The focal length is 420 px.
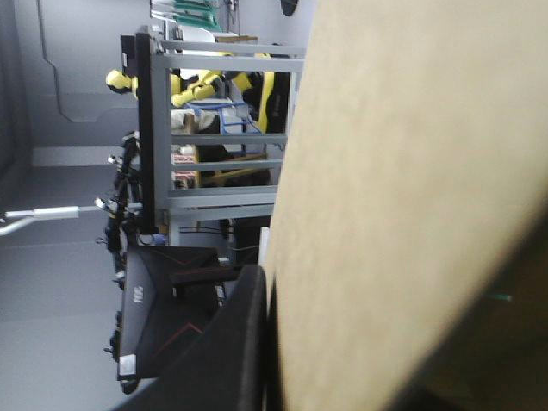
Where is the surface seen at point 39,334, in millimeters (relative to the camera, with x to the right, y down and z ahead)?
(-2179, 1198, 4045)

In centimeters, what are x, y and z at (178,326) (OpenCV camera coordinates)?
(-37.4, 47.3, 170.3)

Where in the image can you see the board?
(413, 189)

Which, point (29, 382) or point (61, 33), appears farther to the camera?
point (61, 33)

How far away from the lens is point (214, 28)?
5.28 metres

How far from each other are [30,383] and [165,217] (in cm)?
240.3

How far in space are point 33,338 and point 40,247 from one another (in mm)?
1419

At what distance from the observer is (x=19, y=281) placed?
4.61 metres

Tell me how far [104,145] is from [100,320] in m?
3.38

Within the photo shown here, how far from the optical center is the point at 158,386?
0.216 feet

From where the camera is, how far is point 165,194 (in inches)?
85.54

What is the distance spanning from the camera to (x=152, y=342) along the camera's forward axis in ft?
5.35

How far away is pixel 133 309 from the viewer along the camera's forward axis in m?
1.75

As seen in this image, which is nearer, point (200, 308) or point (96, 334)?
point (200, 308)

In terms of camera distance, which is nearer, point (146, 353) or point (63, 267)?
point (146, 353)

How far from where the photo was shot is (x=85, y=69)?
609.9 centimetres

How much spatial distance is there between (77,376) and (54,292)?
1153mm

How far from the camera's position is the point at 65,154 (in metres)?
6.74
